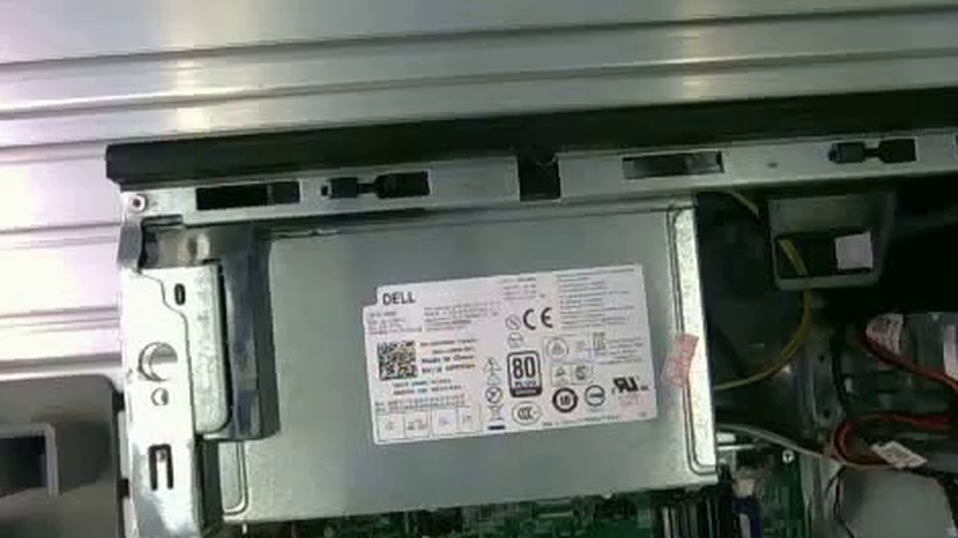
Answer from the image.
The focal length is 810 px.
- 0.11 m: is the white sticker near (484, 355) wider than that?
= No.
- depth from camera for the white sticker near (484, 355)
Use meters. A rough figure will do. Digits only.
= 0.22
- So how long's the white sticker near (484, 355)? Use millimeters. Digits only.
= 77
